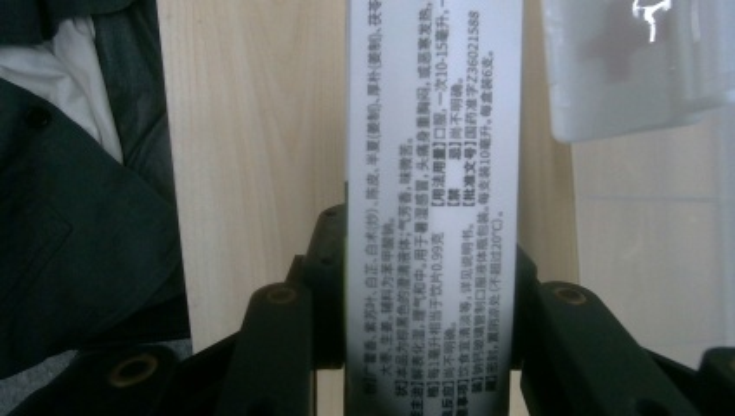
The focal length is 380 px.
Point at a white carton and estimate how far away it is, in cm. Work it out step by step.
Location: (434, 174)
Opposite edges: (347, 206), (517, 209)
Size in the image = sqrt((517 - 347)^2 + (209 - 206)^2) = 170 px
Actual size: about 3.2 cm
Depth = focal length * actual size / size in the image = 380 * 3.2 / 170 = 7.2 cm
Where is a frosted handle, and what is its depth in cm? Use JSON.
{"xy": [624, 70], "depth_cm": 13.4}
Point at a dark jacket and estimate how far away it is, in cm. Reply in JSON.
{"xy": [78, 215], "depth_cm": 26.5}
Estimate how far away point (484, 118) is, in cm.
6.8
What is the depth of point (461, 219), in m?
0.07
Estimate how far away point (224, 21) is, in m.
0.19
